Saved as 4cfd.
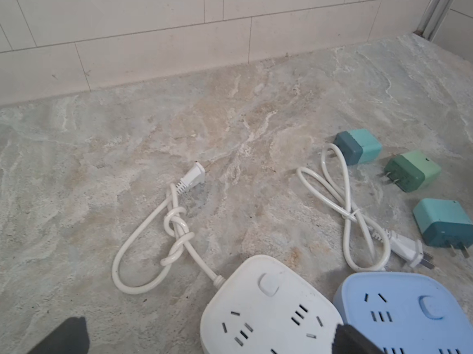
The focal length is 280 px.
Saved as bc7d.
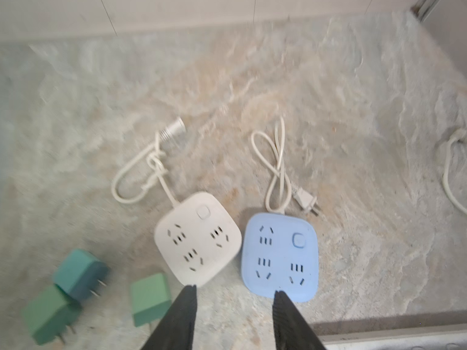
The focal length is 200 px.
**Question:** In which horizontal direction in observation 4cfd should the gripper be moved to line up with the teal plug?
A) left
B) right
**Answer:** B

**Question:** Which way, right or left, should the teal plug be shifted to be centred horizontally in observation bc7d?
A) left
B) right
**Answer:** B

